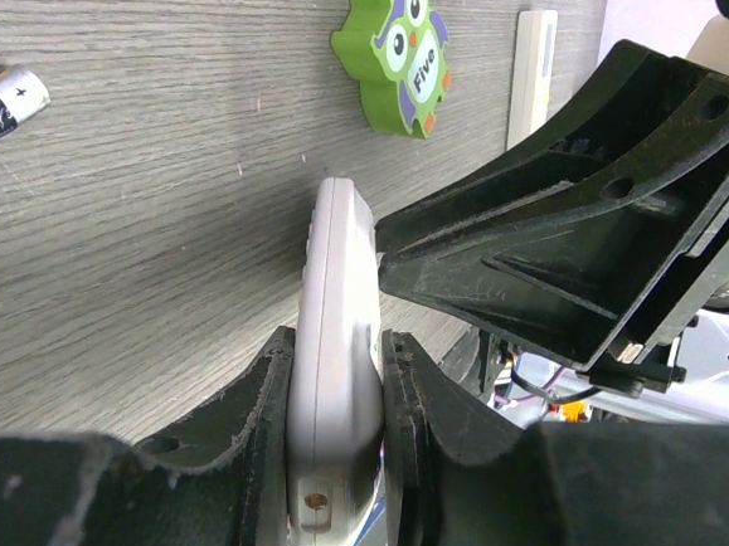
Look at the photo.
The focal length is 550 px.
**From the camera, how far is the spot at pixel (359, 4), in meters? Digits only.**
0.21

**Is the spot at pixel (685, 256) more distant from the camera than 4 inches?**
Yes.

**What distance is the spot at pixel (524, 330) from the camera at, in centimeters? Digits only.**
19

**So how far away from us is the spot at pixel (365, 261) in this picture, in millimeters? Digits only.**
165

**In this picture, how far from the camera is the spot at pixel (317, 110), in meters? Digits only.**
0.21

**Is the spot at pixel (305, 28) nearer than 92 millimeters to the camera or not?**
No.

